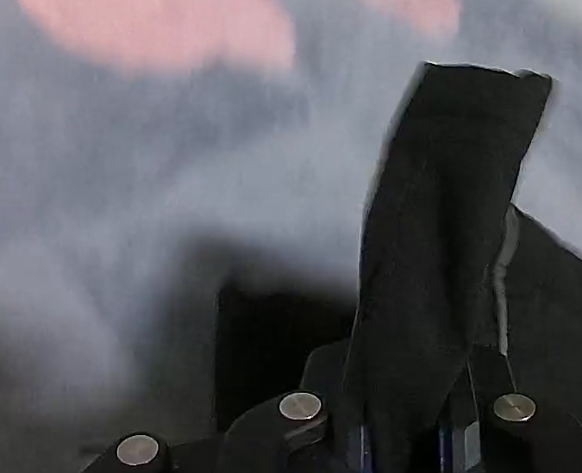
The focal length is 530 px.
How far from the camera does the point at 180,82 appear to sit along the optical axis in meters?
0.31

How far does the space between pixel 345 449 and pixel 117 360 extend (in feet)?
0.52

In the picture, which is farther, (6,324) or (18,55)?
(18,55)

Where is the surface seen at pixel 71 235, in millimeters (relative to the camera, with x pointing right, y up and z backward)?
(-103, -3, -233)

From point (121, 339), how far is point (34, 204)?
73 mm

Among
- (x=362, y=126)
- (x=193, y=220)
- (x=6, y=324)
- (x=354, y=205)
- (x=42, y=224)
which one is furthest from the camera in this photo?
(x=362, y=126)

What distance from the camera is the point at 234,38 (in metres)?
0.36

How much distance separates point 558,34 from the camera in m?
0.70

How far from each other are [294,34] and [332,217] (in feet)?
0.56

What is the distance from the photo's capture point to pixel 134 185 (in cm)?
26.5

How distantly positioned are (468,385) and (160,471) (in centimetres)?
5.6

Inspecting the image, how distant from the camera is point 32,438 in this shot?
17.6cm

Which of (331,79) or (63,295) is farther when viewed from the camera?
(331,79)

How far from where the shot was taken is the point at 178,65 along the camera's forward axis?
318 millimetres

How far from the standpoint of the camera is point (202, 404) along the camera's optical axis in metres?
0.22

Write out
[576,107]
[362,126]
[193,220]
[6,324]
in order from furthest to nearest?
[576,107], [362,126], [193,220], [6,324]

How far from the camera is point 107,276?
0.23 m

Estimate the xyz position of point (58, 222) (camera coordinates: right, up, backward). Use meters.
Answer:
(-0.110, 0.003, -0.232)

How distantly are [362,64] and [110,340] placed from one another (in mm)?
319

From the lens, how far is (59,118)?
0.26 m

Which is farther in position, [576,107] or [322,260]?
[576,107]

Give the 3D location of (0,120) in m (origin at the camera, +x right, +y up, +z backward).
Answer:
(-0.151, 0.051, -0.237)

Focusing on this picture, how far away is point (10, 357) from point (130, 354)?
0.05m
